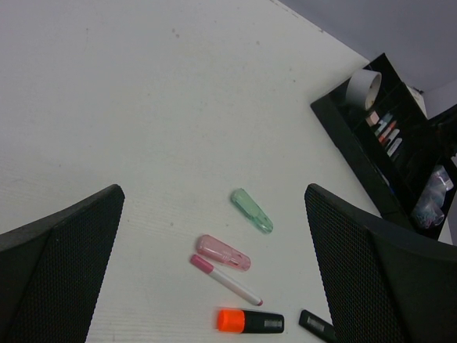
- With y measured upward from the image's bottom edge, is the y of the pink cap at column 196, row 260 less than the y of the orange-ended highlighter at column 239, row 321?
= no
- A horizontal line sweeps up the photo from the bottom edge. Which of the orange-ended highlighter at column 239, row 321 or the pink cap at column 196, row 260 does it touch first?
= the orange-ended highlighter
